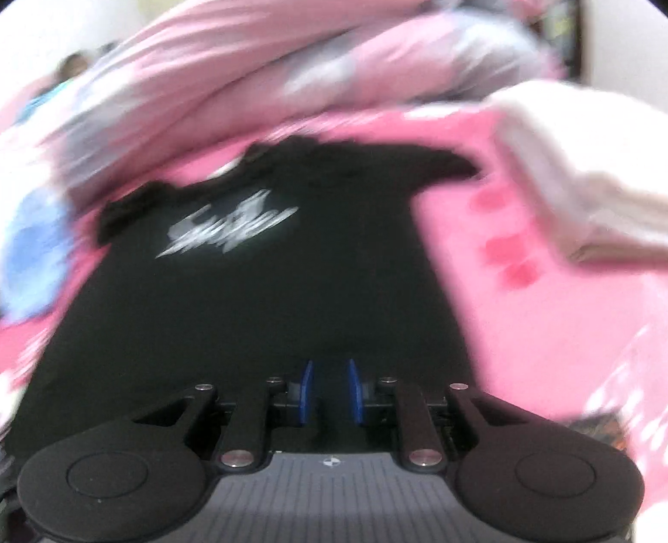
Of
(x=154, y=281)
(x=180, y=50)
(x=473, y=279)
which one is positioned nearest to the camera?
(x=473, y=279)

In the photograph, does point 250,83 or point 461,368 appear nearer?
point 461,368

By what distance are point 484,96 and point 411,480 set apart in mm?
675

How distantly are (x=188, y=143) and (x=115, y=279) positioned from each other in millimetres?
394

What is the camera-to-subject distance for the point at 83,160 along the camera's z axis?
49.4 cm

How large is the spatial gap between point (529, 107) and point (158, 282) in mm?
415

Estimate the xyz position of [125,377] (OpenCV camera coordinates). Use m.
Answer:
(-0.172, 0.085, 0.213)

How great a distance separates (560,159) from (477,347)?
16.8 centimetres

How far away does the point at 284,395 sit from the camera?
9.4 cm

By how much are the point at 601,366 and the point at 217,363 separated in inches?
10.51

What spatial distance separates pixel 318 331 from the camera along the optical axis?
215 mm

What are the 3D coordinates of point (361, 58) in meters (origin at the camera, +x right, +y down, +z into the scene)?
(0.051, -0.388, 0.489)

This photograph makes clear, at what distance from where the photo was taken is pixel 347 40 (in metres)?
0.49

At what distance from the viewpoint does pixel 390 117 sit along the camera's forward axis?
0.51m

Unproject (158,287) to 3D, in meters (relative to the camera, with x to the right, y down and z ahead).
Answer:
(-0.177, 0.014, 0.290)

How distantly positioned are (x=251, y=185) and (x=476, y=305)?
0.30 m

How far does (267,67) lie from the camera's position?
51.1 centimetres

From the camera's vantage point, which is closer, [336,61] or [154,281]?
[154,281]

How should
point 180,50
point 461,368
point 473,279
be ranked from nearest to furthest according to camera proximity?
1. point 461,368
2. point 473,279
3. point 180,50

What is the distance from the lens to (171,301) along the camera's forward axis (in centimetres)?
27.0

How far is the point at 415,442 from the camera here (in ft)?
0.20

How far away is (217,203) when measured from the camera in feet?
1.27

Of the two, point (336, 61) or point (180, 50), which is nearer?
point (180, 50)
